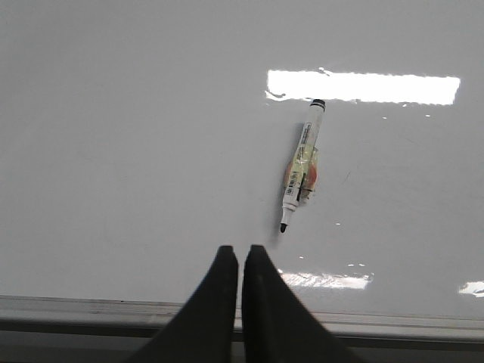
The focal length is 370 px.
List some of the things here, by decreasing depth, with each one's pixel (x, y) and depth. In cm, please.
1. white marker pen: [303, 156]; 35.2 cm
2. small orange-brown object: [308, 183]; 35.1 cm

